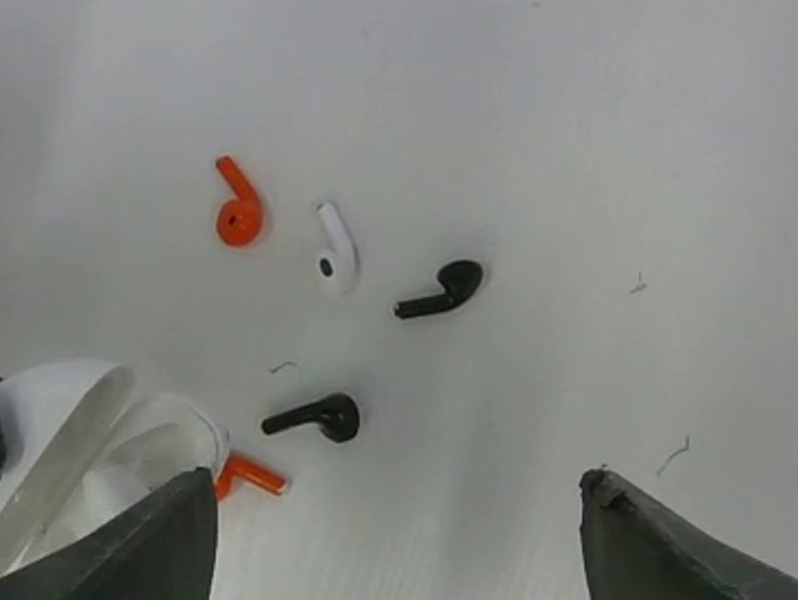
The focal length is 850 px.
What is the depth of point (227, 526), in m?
0.286
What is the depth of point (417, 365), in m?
0.291
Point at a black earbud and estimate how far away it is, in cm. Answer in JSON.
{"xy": [458, 278], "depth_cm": 28.5}
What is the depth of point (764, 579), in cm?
9.5
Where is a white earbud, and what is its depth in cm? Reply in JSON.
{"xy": [336, 267], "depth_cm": 28.8}
